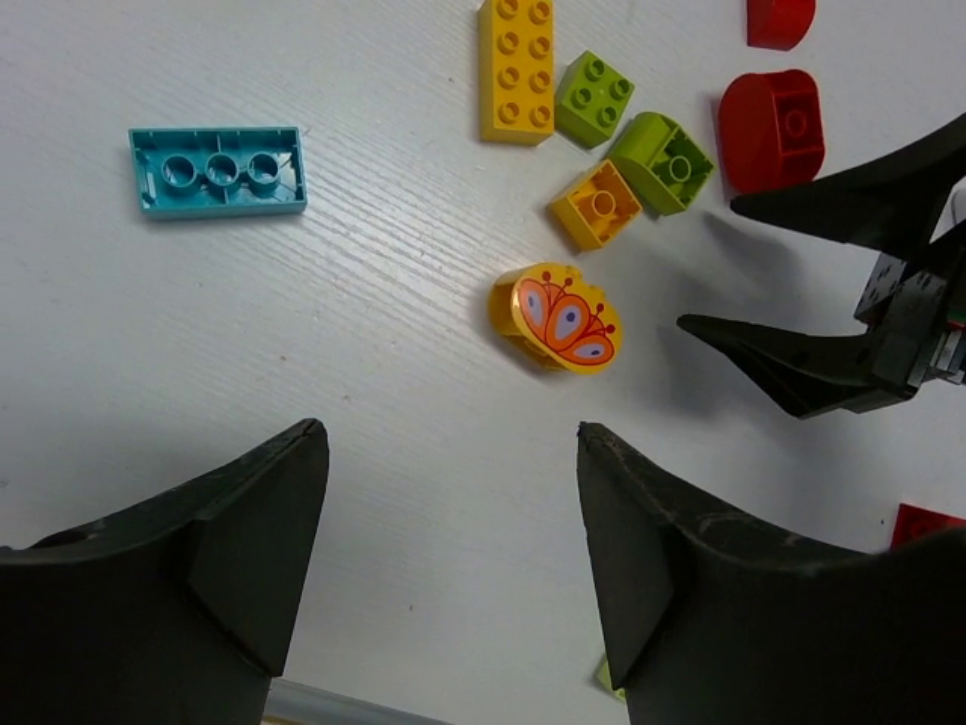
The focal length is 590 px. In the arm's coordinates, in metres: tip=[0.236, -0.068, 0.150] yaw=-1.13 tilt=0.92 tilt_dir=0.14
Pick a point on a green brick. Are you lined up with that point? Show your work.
Green brick: pixel (592, 98)
Going straight down, the gripper lands at: (352, 397)
Error right in the image: about 0.111 m
Error up in the image: about 0.146 m
Image right, in the arm's axes = (cos(yaw), sin(yaw)) = (cos(-1.13), sin(-1.13)) = (0.427, -0.904)
Image up, in the arm's axes = (-sin(yaw), cos(yaw)) = (0.904, 0.427)
Move = error right * image right + error up * image up = 0.111 * (0.427, -0.904) + 0.146 * (0.904, 0.427) = (0.179, -0.038) m
Goal = tip + move = (0.236, -0.068) + (0.179, -0.038) = (0.415, -0.106) m
Distance to move = sqrt(0.179^2 + (-0.038)^2) = 0.183 m
Lined up (within 0.02 m)? 0.183 >= 0.02, so no
